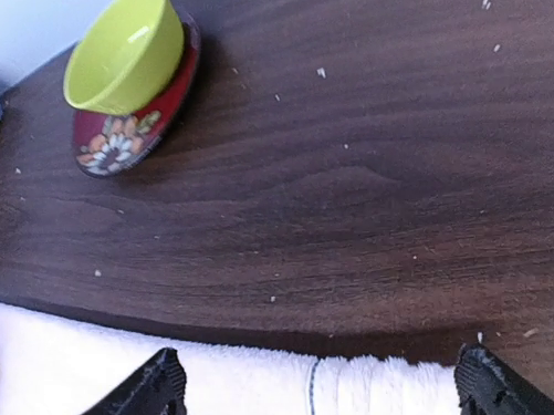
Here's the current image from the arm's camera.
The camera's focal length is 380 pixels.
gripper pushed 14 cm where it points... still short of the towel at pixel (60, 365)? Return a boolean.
false
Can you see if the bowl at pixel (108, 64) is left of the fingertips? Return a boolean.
true
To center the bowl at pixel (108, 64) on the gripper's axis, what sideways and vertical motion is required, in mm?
It's 182 mm to the left and 57 mm up in the gripper's frame.
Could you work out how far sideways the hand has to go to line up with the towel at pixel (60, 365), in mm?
Close to 216 mm to the left.
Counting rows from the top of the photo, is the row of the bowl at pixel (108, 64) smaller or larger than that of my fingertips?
The row number is smaller for the bowl at pixel (108, 64).
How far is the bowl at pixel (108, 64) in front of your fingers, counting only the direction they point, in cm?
23 cm forward.
